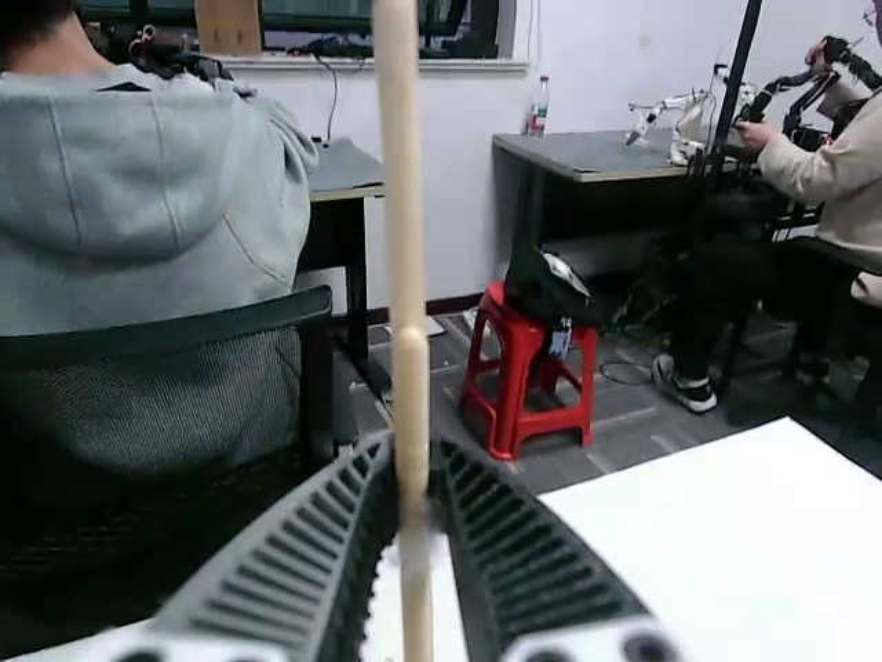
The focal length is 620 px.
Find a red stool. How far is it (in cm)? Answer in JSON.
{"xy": [521, 337], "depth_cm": 158.1}
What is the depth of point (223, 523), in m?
0.749
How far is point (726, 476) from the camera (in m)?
0.611
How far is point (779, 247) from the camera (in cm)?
173.1
